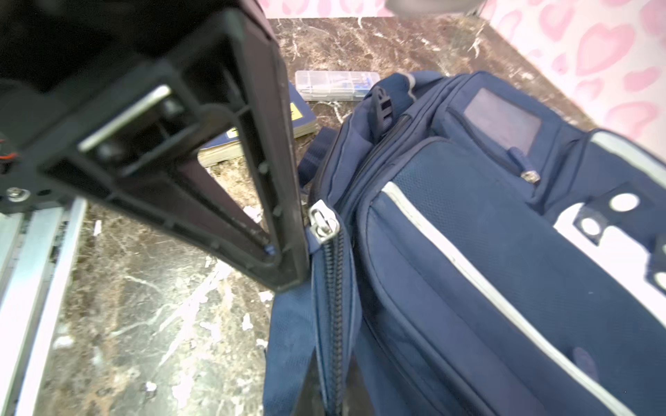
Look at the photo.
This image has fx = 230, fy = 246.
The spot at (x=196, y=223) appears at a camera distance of 3.0 in.
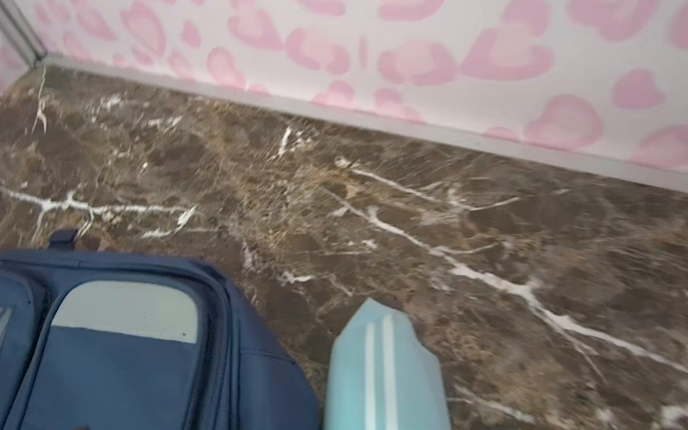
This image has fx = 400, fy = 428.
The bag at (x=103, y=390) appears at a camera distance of 9.5 in.
